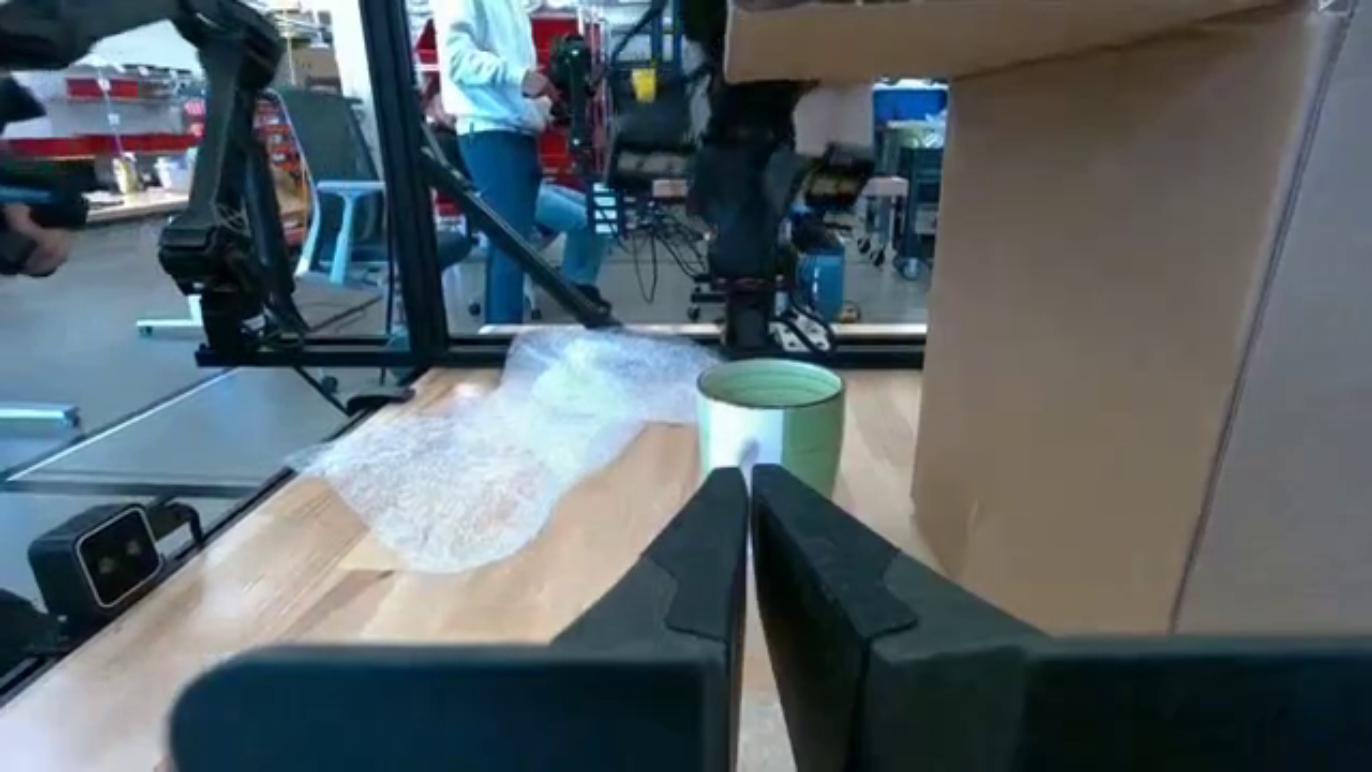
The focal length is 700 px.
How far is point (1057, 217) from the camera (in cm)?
26.6
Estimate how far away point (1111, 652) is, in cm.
3.5
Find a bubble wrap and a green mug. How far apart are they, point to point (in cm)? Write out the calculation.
Bubble wrap: at (455, 474), depth ≈ 53.3 cm
Green mug: at (779, 438), depth ≈ 39.8 cm
Offset across the image ≈ 23.2 cm
Depth offset = 53.3 - 39.8 = 13.5 cm
Straight-line distance = √(offset across the image² + depth offset²) = √(23.2² + 13.5²) = 26.8 cm
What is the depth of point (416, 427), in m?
0.613
